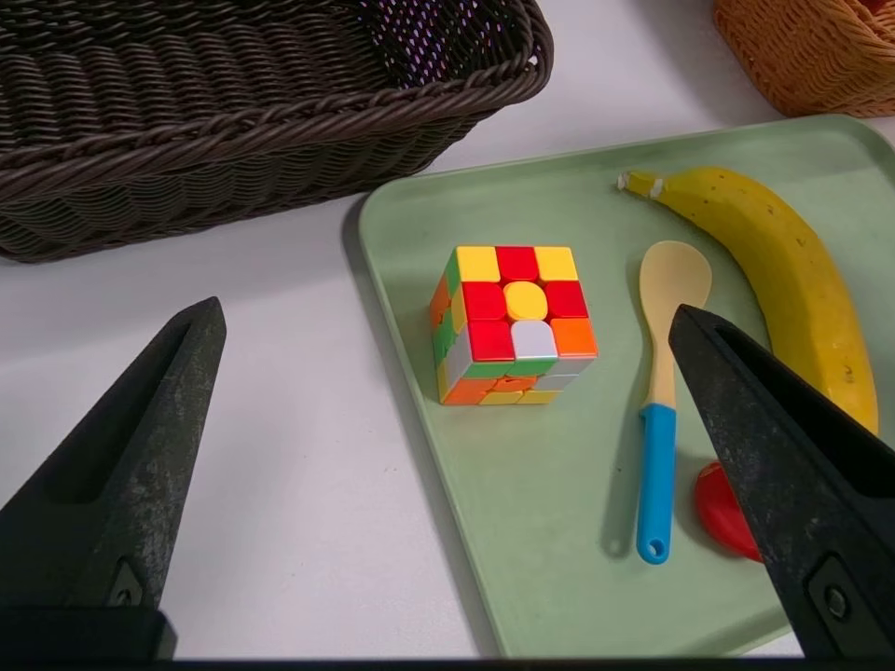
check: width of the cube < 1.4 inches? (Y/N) N
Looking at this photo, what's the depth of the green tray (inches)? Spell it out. Eleven inches
